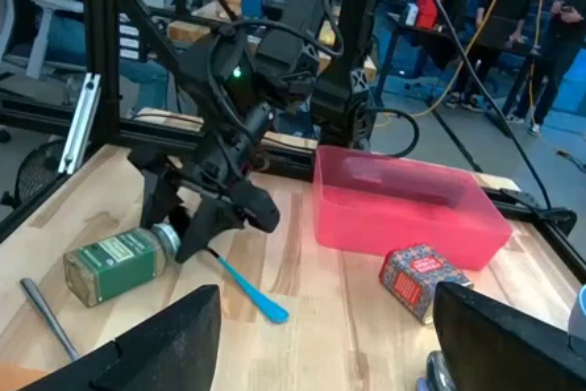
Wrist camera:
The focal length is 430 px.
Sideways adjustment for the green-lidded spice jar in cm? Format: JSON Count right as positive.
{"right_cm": -17.4}
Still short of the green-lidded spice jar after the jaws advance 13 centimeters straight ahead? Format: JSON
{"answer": true}
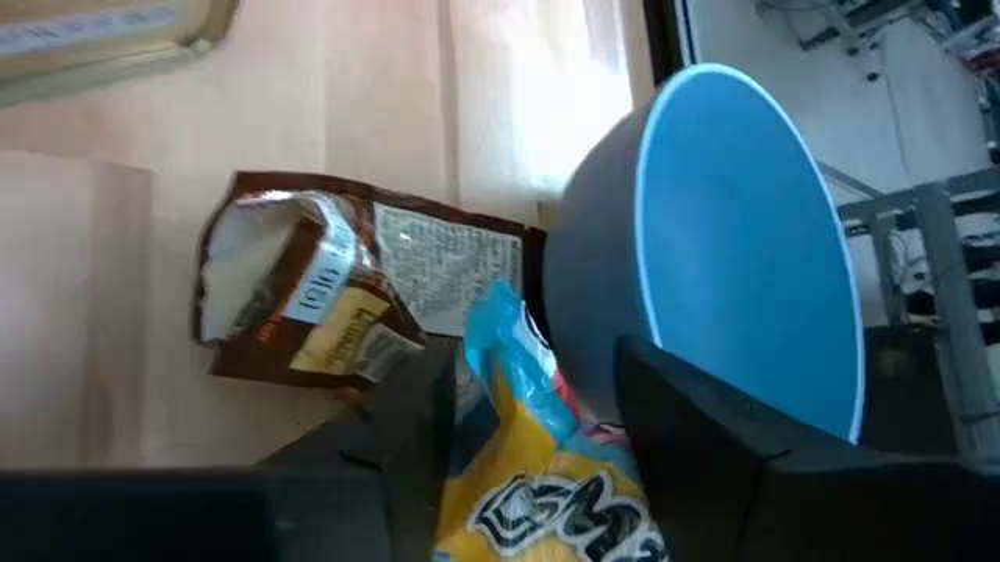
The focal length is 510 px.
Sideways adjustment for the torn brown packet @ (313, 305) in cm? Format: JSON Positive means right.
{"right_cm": -5.3}
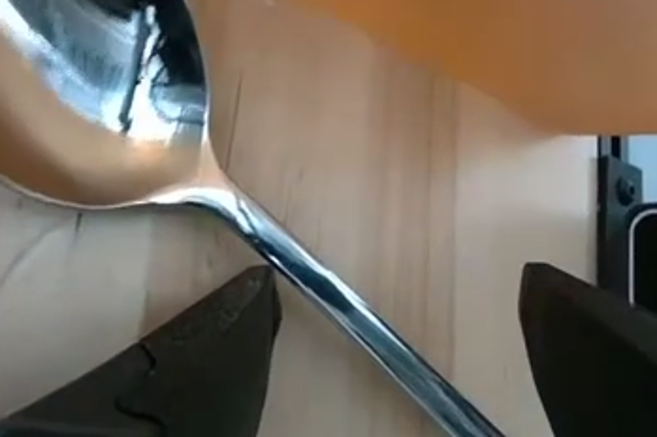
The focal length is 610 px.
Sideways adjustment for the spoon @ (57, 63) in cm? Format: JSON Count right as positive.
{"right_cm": -4.6}
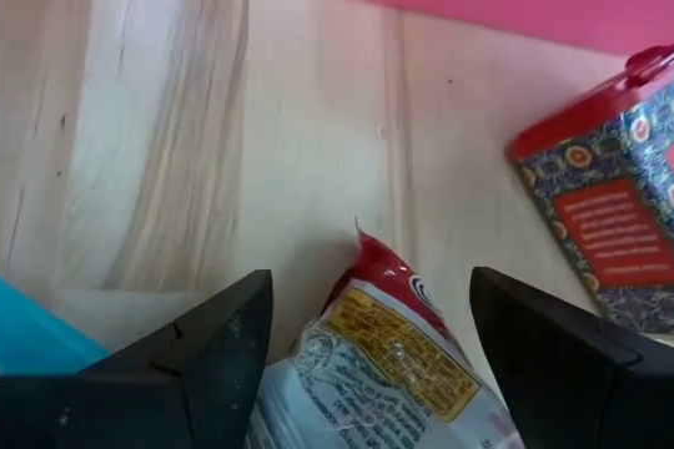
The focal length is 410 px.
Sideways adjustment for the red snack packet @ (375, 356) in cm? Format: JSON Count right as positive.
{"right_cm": -0.4}
